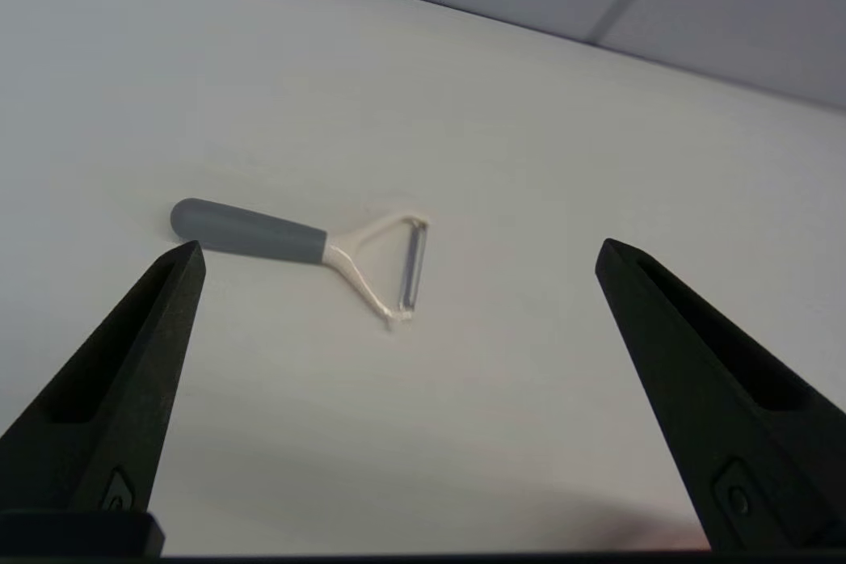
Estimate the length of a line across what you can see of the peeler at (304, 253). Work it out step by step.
Actual span ≈ 13.8 cm
Opposite edges: (179, 235), (420, 270)
Span in the image = √((420 − 179)² + (270 − 235)²) = 244 px
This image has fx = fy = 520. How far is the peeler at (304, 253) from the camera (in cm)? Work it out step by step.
Distance = focal length × actual span ÷ span in the image = 520 × 13.8 ÷ 244 = 29.4 cm
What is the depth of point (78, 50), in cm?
31.9
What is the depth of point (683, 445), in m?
0.09
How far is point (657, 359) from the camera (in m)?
0.10
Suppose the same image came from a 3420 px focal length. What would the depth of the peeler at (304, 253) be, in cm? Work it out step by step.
Distance = focal length × actual span ÷ span in the image = 3420 × 13.8 ÷ 244 = 193.4 cm
